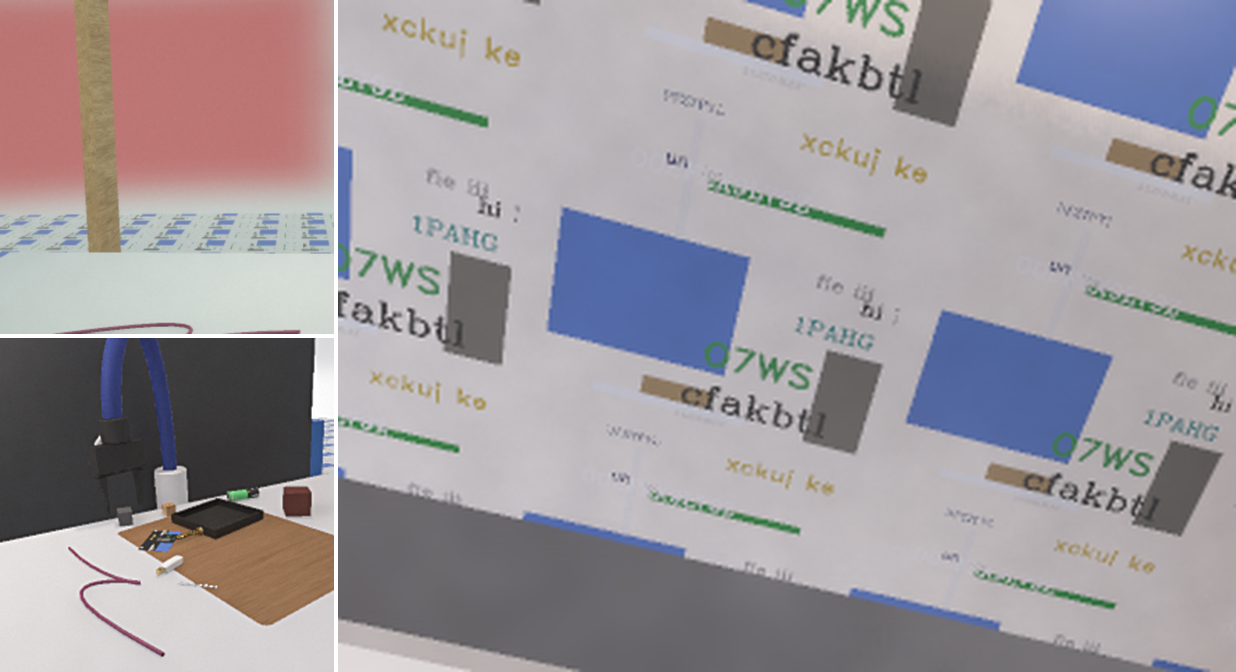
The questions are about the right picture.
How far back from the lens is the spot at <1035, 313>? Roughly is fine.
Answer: 81 centimetres
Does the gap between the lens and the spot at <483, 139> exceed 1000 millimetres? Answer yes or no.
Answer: no
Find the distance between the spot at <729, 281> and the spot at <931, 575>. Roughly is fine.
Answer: 36 centimetres
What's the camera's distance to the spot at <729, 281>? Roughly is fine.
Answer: 85 centimetres
